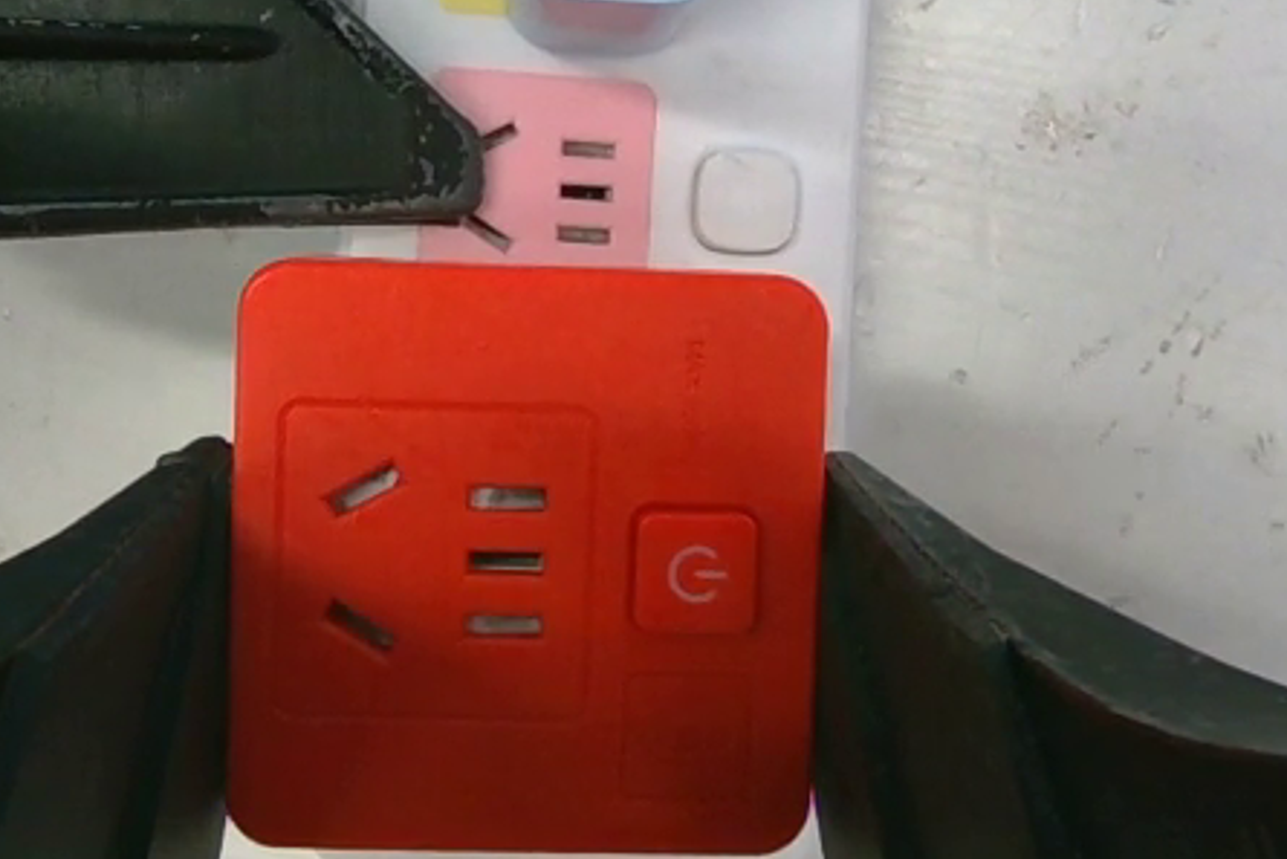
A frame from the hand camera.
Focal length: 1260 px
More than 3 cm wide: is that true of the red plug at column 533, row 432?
yes
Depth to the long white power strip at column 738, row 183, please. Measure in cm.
18.4 cm from the camera.
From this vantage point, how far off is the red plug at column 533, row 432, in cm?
Somewhere near 12.3 cm.
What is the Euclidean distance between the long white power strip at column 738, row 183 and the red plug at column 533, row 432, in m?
approx 0.074 m
